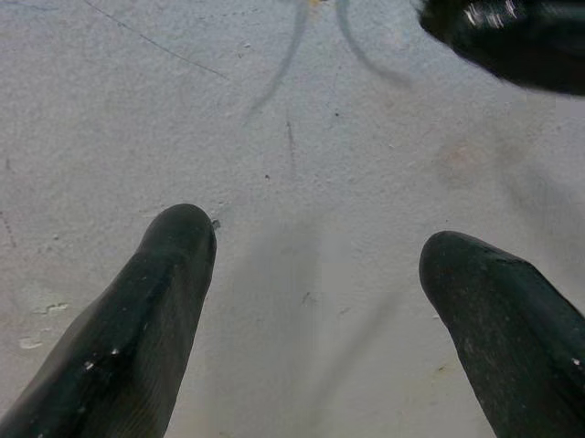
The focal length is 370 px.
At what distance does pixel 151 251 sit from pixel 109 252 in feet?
0.52

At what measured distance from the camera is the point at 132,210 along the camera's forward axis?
0.678 ft

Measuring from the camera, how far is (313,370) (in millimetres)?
286

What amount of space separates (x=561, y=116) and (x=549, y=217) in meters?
0.07

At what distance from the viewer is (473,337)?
7.9 cm

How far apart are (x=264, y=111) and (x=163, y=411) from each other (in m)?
0.16

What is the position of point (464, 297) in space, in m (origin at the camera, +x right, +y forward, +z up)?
(0.038, 0.083, -0.018)

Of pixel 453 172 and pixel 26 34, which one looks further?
pixel 453 172

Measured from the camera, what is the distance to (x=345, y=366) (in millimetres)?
291

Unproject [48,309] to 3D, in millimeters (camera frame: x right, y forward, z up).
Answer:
(-151, 224, -55)

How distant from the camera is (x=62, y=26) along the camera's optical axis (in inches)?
6.53

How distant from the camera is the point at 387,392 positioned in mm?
313

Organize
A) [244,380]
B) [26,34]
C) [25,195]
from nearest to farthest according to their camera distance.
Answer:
[26,34]
[25,195]
[244,380]

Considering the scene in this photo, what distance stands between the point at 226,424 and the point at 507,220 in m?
0.26

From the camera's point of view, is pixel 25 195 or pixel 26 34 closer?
pixel 26 34

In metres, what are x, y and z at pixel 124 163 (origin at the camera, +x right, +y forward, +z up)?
(-0.091, 0.195, 0.030)

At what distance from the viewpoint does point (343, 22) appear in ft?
0.61

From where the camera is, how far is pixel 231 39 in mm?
181

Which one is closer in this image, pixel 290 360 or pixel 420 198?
pixel 420 198

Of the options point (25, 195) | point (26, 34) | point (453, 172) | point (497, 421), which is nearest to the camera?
point (497, 421)

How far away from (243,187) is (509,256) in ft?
0.51

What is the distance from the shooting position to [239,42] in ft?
0.60

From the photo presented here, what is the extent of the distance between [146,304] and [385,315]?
0.24 m
